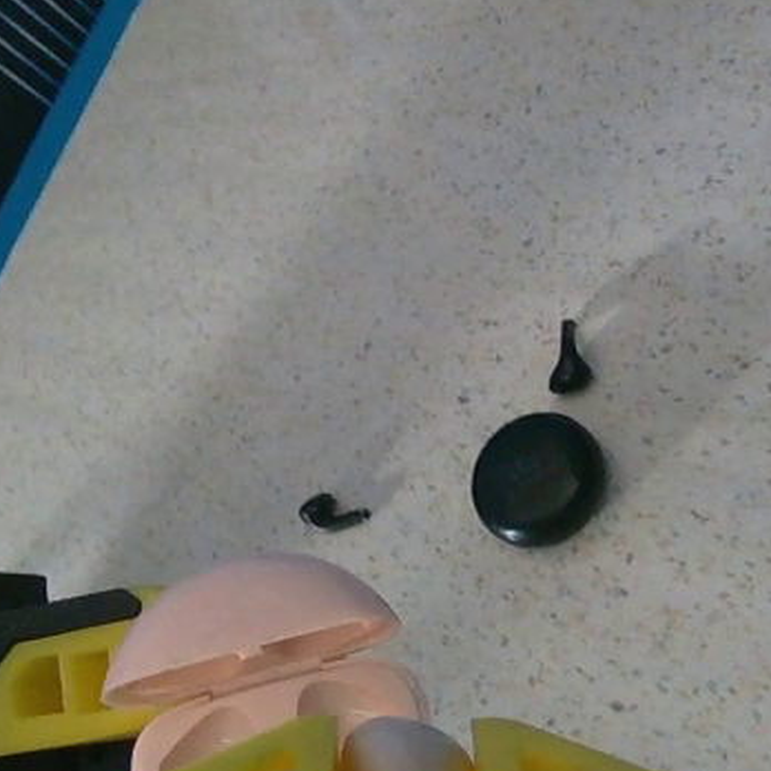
- Could the gripper sweep through the whole right half of the photo and hit the closed round black case at (x=539, y=479)?
= yes
- With the camera turning rightward, would whatever is at the centre of the current view leave the shot later or earlier than the closed round black case at (x=539, y=479)?
= earlier
